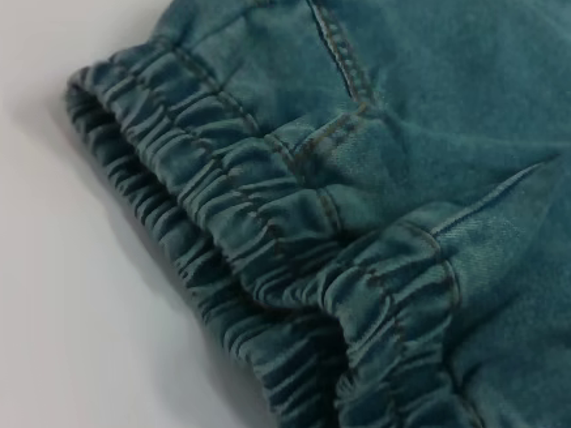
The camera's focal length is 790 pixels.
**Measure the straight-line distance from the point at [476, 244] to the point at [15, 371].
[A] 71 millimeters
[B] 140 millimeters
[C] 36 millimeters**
[B] 140 millimeters

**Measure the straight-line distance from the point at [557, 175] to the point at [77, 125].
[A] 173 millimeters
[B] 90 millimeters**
[A] 173 millimeters

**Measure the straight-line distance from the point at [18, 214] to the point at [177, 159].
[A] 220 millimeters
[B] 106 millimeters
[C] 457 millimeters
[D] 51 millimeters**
[D] 51 millimeters

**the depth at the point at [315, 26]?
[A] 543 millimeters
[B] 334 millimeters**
[B] 334 millimeters

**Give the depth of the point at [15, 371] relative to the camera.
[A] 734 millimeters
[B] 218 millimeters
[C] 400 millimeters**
[B] 218 millimeters

